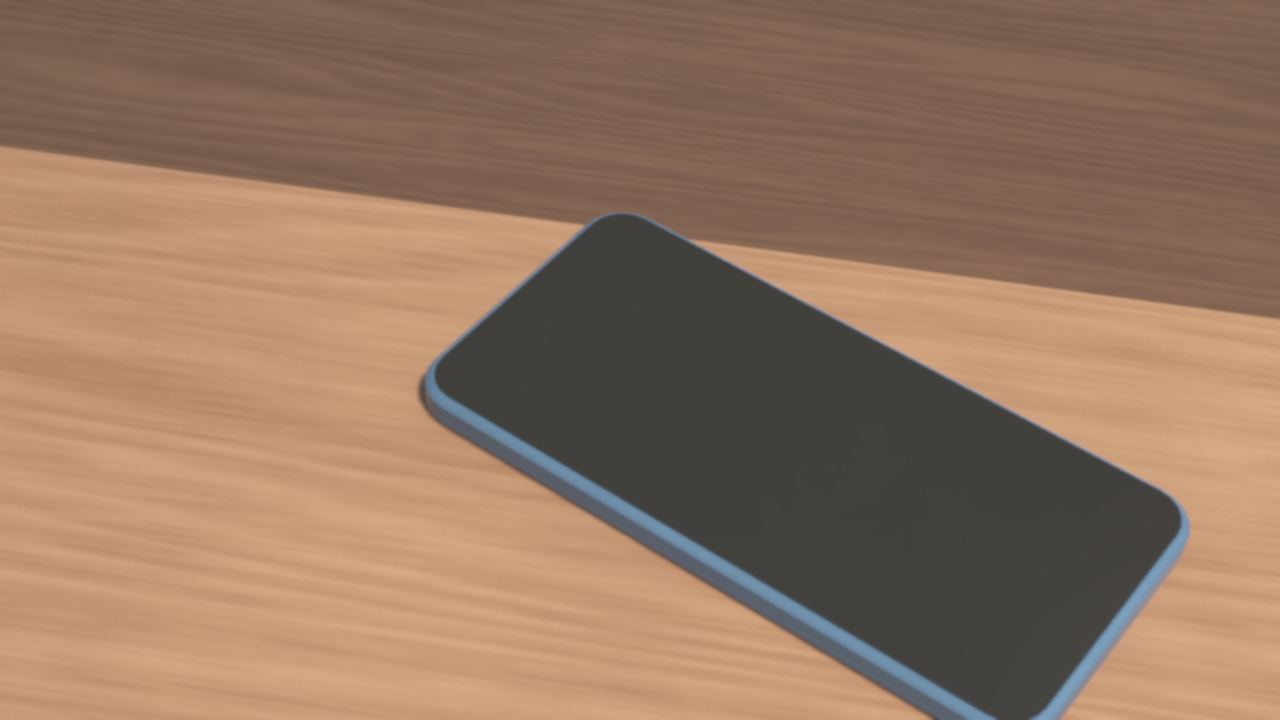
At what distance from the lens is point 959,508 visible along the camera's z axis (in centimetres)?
46.7

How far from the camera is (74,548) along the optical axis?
46.5 cm

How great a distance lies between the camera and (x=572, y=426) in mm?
480

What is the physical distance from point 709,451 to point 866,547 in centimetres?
3.9

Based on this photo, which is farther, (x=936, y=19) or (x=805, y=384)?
(x=936, y=19)

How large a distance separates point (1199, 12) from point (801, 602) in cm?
140.8

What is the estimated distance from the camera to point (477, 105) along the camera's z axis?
1669mm

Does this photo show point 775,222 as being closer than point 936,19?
Yes

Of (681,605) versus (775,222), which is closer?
(681,605)

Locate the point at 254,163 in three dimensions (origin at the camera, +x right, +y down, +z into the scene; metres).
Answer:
(-0.270, -0.138, 1.620)

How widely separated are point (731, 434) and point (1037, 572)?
0.227 feet

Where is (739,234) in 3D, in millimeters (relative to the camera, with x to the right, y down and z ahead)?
(68, -86, 1583)

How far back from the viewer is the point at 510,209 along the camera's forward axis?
1.594 m

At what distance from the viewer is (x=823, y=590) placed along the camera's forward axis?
0.452 meters

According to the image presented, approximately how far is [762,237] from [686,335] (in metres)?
1.088

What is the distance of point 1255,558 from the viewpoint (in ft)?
1.545

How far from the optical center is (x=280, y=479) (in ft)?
1.571
